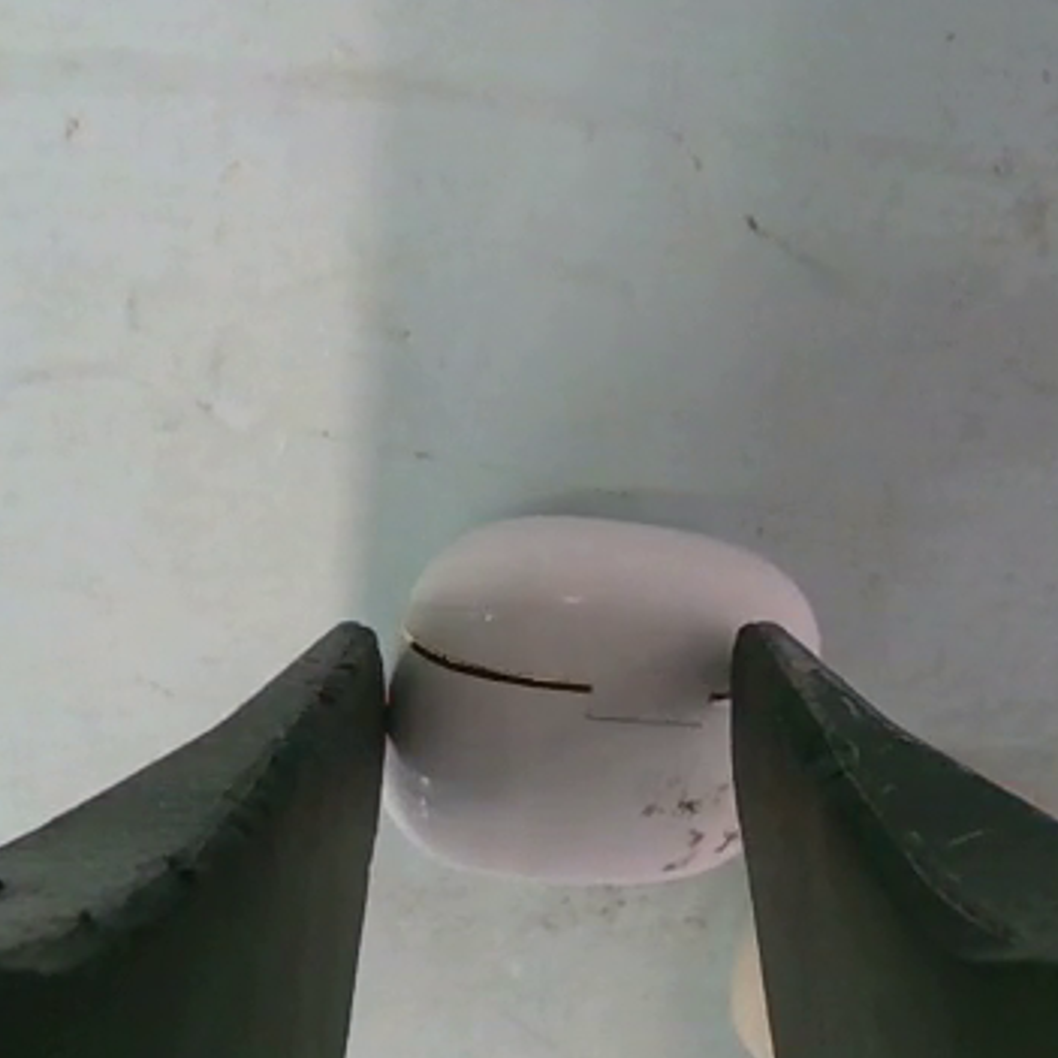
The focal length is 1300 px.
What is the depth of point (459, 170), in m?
0.145
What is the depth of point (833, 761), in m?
0.099
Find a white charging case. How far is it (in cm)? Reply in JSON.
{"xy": [559, 770], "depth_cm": 15.0}
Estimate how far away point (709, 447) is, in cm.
16.5
